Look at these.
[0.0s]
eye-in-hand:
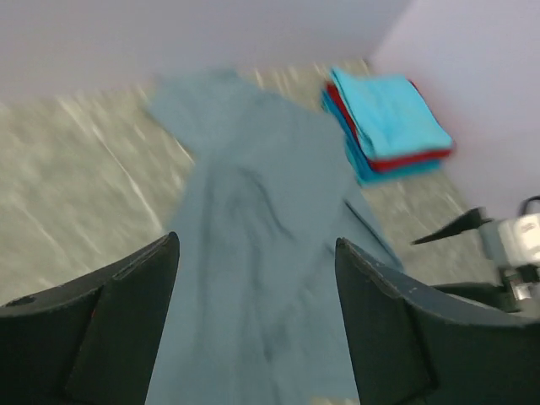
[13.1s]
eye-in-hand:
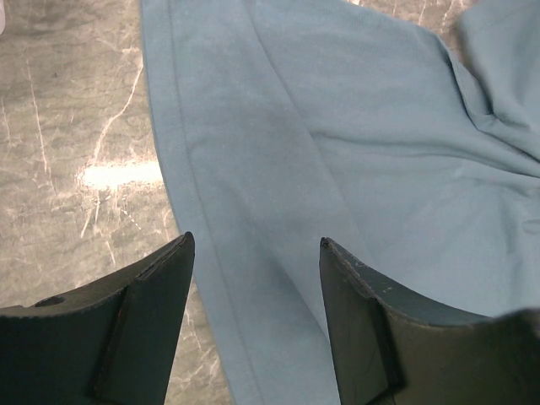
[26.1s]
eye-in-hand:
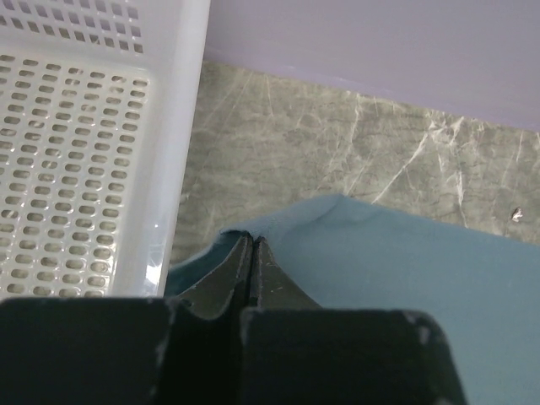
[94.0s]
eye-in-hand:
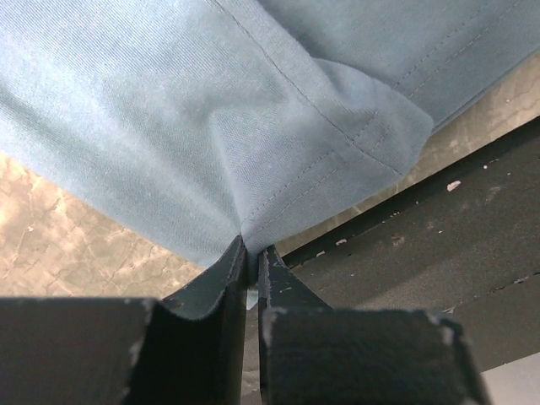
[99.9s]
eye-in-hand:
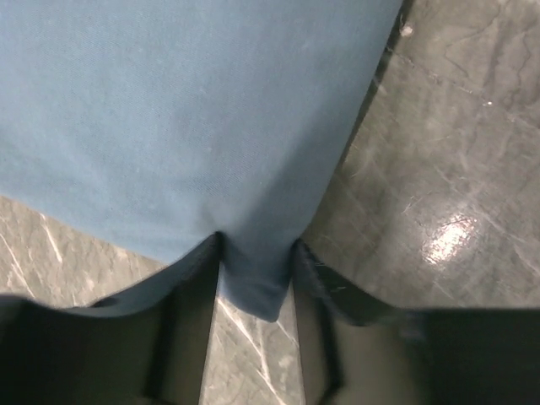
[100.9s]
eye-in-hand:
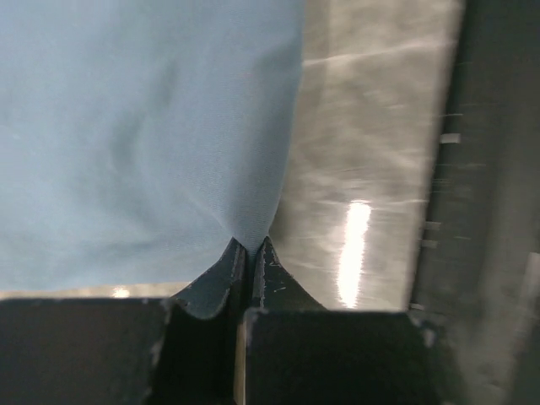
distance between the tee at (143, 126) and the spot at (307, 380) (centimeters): 20.3
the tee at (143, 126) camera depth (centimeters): 20.4
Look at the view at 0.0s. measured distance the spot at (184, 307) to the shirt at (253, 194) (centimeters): 20.9
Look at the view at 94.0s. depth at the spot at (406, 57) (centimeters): 11.3
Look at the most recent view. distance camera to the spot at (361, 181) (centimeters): 20.0
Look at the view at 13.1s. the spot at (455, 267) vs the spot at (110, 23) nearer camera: spot at (110, 23)
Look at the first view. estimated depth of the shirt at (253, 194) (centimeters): 54.7
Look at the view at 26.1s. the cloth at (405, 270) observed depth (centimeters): 26.7
